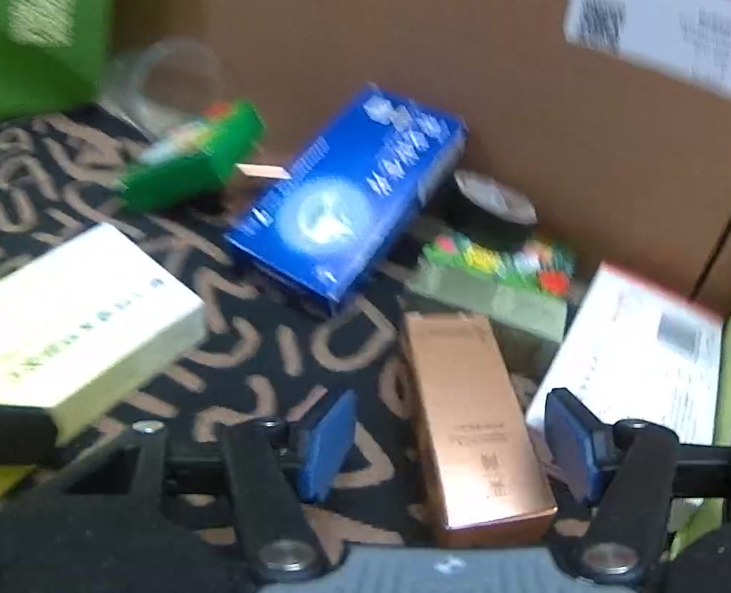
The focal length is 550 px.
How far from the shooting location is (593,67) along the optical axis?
8.09 inches

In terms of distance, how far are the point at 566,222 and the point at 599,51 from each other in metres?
0.09

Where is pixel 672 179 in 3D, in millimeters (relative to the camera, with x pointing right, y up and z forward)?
(135, 52, 212)

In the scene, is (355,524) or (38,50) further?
(38,50)

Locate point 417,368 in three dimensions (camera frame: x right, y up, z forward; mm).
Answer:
(16, -23, 175)

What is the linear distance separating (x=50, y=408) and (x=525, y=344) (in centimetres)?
16.6

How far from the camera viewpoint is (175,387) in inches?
7.33

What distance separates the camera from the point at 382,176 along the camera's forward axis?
23.5 cm

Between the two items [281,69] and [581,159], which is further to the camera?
[281,69]

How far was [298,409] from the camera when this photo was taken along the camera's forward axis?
186 mm

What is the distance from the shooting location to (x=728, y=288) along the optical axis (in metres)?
0.22

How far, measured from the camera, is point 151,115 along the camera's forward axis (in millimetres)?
318

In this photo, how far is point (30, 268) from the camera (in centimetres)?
18.2

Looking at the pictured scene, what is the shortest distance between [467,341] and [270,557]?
134 millimetres

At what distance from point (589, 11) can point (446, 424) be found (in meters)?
0.17

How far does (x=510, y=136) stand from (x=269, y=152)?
0.500ft

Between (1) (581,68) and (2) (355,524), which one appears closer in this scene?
(2) (355,524)

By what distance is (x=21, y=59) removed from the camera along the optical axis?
28.0cm

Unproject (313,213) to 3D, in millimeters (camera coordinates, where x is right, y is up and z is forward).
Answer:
(-22, 35, 228)

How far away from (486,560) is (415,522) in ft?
0.34

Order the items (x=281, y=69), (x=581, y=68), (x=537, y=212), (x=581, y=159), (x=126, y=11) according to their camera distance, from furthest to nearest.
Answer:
1. (x=126, y=11)
2. (x=281, y=69)
3. (x=537, y=212)
4. (x=581, y=159)
5. (x=581, y=68)

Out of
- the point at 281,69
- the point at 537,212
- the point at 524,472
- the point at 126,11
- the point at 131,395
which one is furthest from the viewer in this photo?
the point at 126,11

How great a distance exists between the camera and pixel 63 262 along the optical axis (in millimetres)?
188
